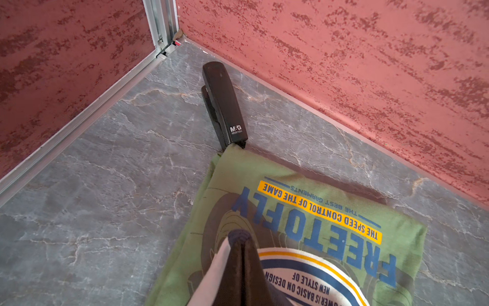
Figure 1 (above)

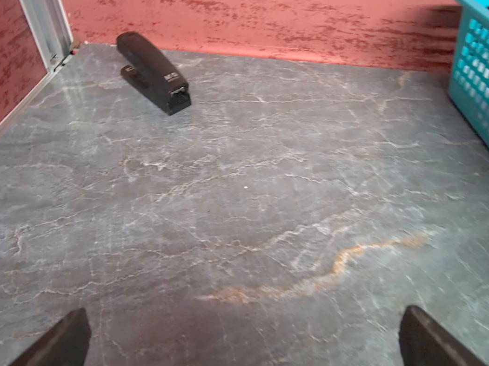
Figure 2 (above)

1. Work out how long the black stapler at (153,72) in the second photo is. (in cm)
10.7 centimetres
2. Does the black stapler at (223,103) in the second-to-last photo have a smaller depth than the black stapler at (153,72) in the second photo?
Yes
